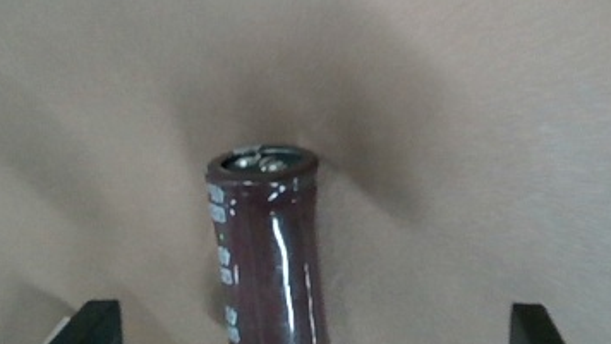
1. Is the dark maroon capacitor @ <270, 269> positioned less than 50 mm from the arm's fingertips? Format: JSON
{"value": true}
